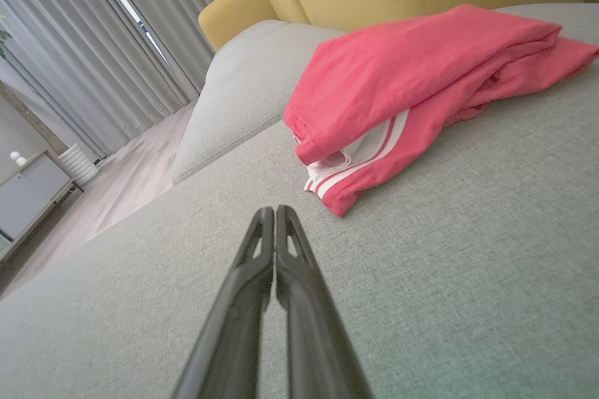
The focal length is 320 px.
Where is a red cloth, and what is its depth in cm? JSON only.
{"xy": [431, 65], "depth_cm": 23.0}
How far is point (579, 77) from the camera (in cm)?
21.6
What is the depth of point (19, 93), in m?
3.15
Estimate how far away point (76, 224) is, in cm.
219.1
